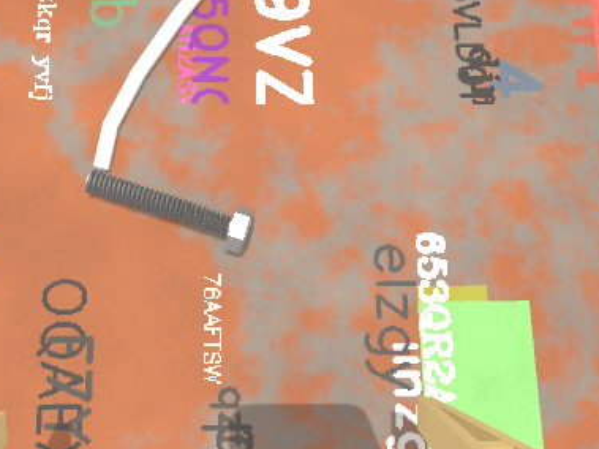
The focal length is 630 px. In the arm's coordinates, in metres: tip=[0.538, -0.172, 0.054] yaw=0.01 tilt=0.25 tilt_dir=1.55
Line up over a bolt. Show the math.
Bolt: pixel (171, 207)
Going straight down, the gripper lands at: (210, 390)
Gap right in the picture ≈ -0.010 m
Gap up in the picture ≈ 0.055 m
Picture right, in the arm's axes = (cos(yaw), sin(yaw)) = (cos(0.01), sin(0.01)) = (1.000, 0.010)
Picture up, in the arm's axes = (-sin(yaw), cos(yaw)) = (-0.010, 1.000)
Move = gap right × picture right + gap up × picture up = -0.010 × (1.000, 0.010) + 0.055 × (-0.010, 1.000) = (-0.011, 0.055) m
Goal = tip + move = (0.538, -0.172) + (-0.011, 0.055) = (0.527, -0.117) m
Distance to move = √((-0.011)² + 0.055²) = 0.056 m
Already lined up (within 0.02 m)? 0.056 ≥ 0.02, so no
